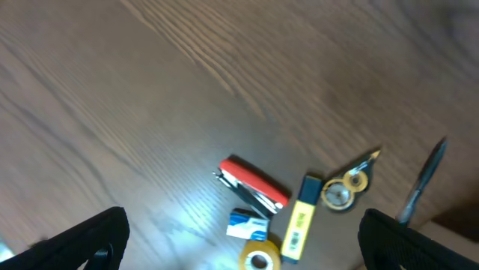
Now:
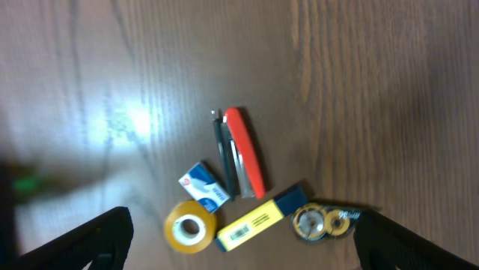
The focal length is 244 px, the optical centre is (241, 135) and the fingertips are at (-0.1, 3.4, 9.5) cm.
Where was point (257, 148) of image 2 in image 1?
[259, 173]
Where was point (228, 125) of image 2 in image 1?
[228, 173]
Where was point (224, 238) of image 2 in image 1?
[287, 252]
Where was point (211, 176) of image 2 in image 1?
[244, 215]
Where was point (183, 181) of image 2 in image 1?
[230, 231]
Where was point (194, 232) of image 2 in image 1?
[264, 263]
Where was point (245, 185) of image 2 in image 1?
[270, 204]
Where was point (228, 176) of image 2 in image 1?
[255, 206]
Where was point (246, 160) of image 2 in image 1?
[257, 186]
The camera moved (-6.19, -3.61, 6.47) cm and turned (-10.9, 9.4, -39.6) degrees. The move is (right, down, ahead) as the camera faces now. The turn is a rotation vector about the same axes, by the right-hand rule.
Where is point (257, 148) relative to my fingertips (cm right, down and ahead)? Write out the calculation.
In image 1: (259, 173)
Lens distortion: small
With the camera's turn undone = (259, 173) rotated by (10.9, -9.4, 39.6) degrees = (209, 119)
Shift in x = 209 − 257 = -48 px
Pixels from centre = 209 − 241 = -32 px
Depth = (focal length × move right − pixels from centre × move ahead) ÷ shift = (244 × (-6.19) − (-32) × 6.47) ÷ (-48) = (-1510.36 − (-207.04)) ÷ (-48) = -1303.32 ÷ (-48) = 27.2 cm
Right of the camera = (x − centre x) × depth ÷ focal length = (257 − 241) × 27.2 ÷ 244 = 1.8 cm
Down from the camera = (y − centre y) × depth ÷ focal length = (148 − 135) × 27.2 ÷ 244 = 1.4 cm
Offset = (right, down, depth) − fingertips = (1.8, 1.4, 27.2) − (-0.1, 3.4, 9.5) = (1.9, -2.0, 17.7) cm
Between the fingers? no
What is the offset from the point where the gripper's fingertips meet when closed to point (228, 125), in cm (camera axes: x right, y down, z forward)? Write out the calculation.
In image 1: (228, 173)
Lens distortion: small
With the camera's turn undone = (228, 173) rotated by (10.9, -9.4, 39.6) degrees = (184, 99)
Shift in x = 184 − 228 = -44 px
Pixels from centre = 184 − 241 = -57 px
Depth = (focal length × move right − pixels from centre × move ahead) ÷ shift = (244 × (-6.19) − (-57) × 6.47) ÷ (-44) = (-1510.36 − (-368.79)) ÷ (-44) = -1141.57 ÷ (-44) = 25.9 cm
Right of the camera = (x − centre x) × depth ÷ focal length = (228 − 241) × 25.9 ÷ 244 = -1.4 cm
Down from the camera = (y − centre y) × depth ÷ focal length = (125 − 135) × 25.9 ÷ 244 = -1.1 cm
Offset = (right, down, depth) − fingertips = (-1.4, -1.1, 25.9) − (-0.1, 3.4, 9.5) = (-1.3, -4.5, 16.4) cm
Between the fingers? no
